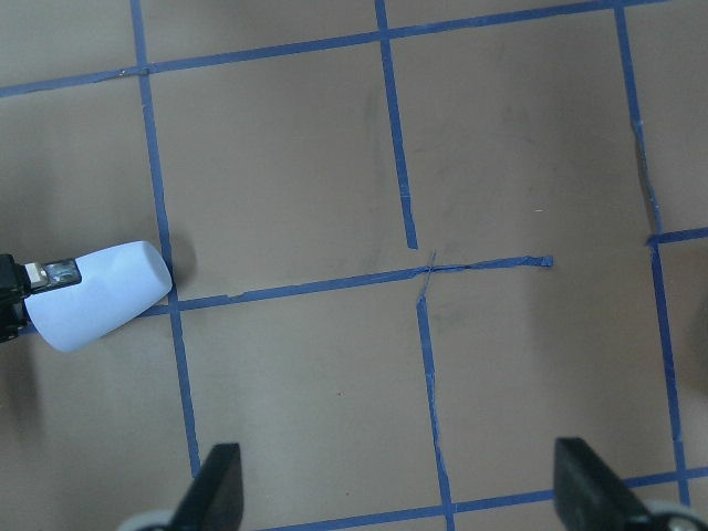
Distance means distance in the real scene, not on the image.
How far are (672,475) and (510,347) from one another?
21.0 centimetres

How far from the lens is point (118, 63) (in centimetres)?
51.6

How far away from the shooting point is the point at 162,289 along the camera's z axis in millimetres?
481

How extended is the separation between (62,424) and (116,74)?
1.168 feet

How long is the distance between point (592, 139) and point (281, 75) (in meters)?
0.318

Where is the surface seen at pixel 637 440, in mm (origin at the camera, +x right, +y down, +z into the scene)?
(284, 177, 517)

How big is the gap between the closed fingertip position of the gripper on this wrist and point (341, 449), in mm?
380

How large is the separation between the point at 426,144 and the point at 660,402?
351 millimetres

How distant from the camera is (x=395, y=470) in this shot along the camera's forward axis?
517mm

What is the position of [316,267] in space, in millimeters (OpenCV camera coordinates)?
(-40, 2, 516)

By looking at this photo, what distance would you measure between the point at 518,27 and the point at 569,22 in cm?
5.1

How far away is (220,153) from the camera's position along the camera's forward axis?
1.693 ft

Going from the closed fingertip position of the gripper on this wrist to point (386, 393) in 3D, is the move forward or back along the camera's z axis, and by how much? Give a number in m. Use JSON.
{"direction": "forward", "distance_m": 0.356}

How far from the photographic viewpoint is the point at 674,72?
51.5 centimetres

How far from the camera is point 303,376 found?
51.6 cm

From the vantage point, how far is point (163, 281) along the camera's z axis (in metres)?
0.480

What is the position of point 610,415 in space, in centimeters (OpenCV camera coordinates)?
(25.5, 15.1, 51.7)

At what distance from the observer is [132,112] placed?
0.516 m

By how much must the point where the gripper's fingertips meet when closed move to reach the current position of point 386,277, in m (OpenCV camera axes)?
(0.019, -0.046, 0.356)

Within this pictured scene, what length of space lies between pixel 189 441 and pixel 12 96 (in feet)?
1.283

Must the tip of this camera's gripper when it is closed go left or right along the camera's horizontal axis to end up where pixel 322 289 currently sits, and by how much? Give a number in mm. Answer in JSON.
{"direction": "left", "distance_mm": 46}

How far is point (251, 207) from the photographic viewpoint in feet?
1.694
